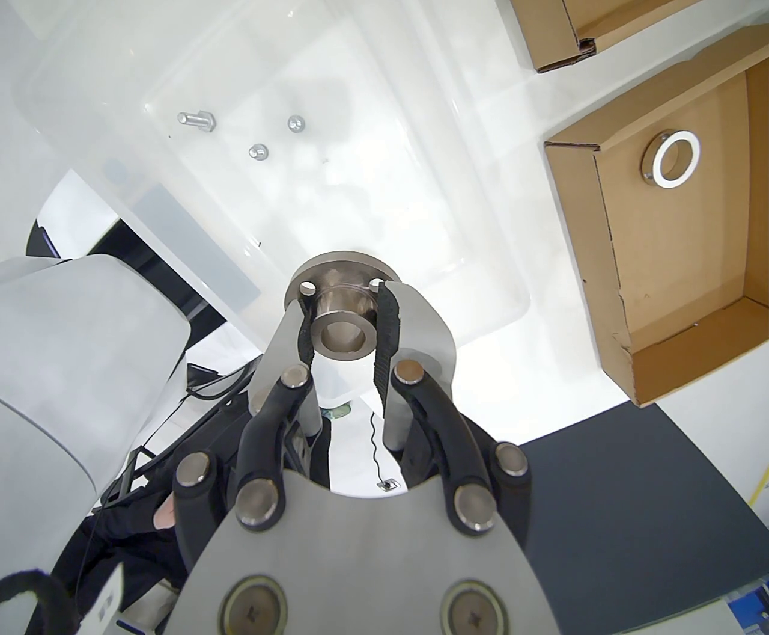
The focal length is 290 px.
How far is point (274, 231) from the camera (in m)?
0.273
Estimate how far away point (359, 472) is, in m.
1.730
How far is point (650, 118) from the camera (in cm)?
17.0
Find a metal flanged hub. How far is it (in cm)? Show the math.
Pixel: (340, 281)
Edges: (319, 352), (355, 252)
Size in the image = √((355 - 319)² + (352 - 252)²) = 106 px
True size ≈ 4.8 cm
Distance = focal length × true size / size in the image = 290 × 4.8 / 106 = 13.1 cm
